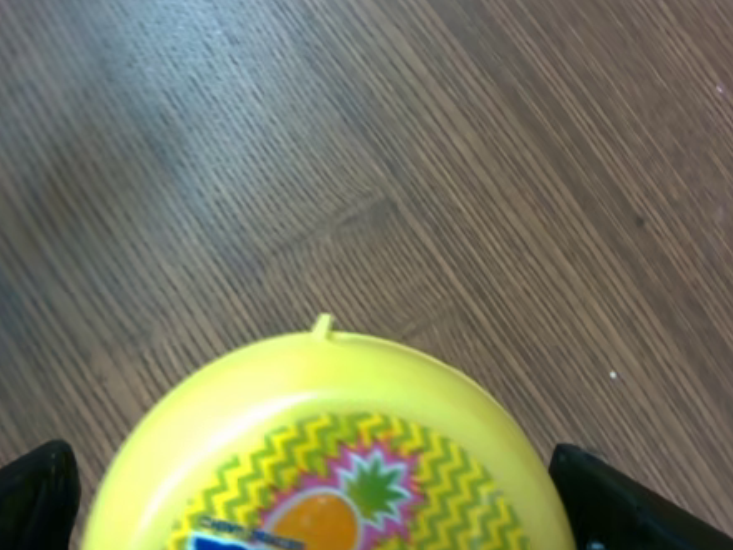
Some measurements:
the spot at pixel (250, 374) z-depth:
7.5 cm
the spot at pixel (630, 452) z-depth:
16.6 cm
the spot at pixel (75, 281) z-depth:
13.9 cm
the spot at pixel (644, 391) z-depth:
16.9 cm
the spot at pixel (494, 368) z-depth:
16.1 cm
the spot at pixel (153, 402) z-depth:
14.1 cm
